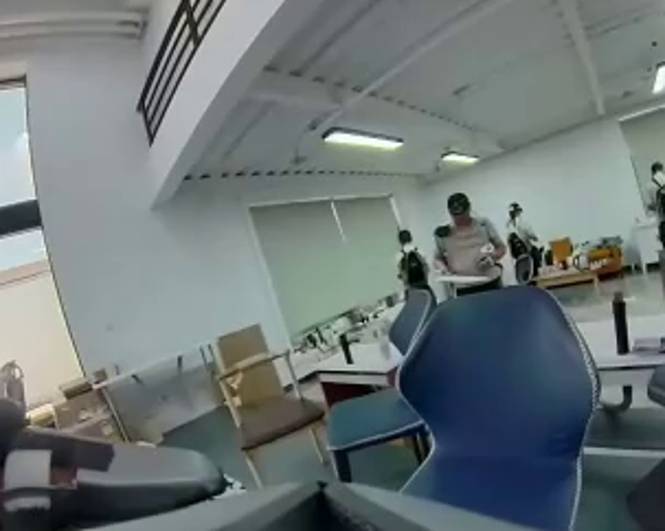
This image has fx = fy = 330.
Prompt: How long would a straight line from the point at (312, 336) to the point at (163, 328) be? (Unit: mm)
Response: Approx. 2003 millimetres

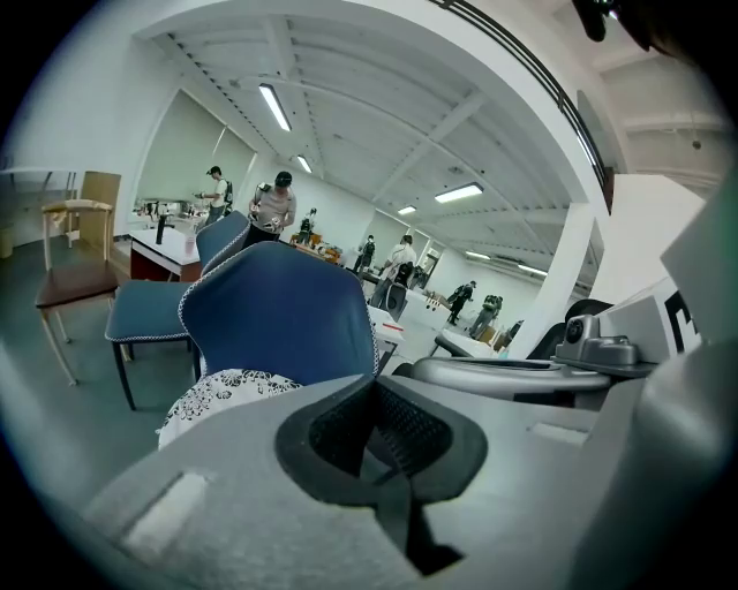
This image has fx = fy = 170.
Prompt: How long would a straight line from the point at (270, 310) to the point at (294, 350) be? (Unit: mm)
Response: Approx. 103 millimetres

